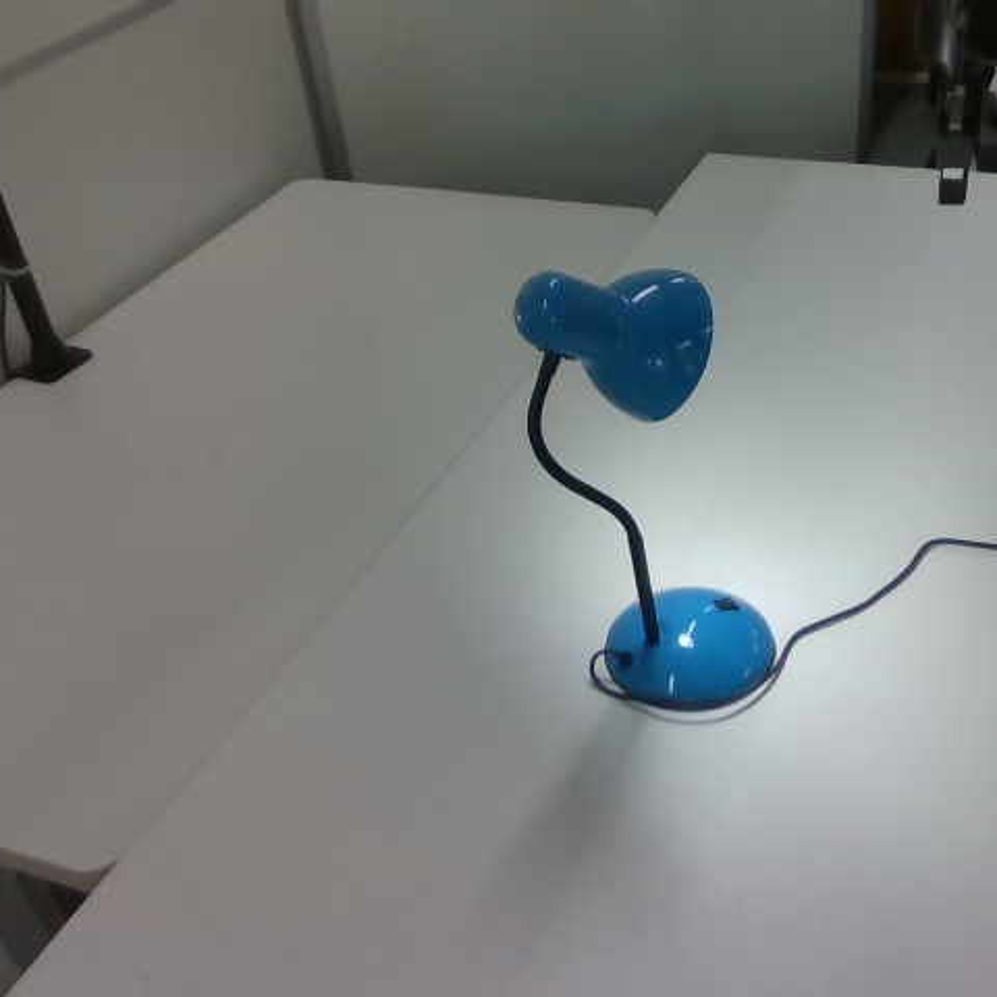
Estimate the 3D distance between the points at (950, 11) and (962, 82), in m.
0.054
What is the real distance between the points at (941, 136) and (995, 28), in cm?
8.5
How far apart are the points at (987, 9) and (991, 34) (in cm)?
2.0
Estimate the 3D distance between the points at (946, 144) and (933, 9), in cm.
10.0
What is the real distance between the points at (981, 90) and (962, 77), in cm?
2.9
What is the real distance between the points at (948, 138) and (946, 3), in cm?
9.7
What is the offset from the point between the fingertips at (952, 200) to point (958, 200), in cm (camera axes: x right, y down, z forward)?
0.1, 0.4, -1.5
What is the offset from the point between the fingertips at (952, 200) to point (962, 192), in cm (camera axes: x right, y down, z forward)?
0.5, -0.3, -1.5
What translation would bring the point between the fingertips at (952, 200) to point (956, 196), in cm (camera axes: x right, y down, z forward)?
-0.1, 0.1, -1.8
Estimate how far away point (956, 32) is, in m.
0.944
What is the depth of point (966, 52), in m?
0.951
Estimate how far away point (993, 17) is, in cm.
93.7
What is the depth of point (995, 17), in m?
0.938
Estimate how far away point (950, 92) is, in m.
0.971
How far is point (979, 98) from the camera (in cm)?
98.8
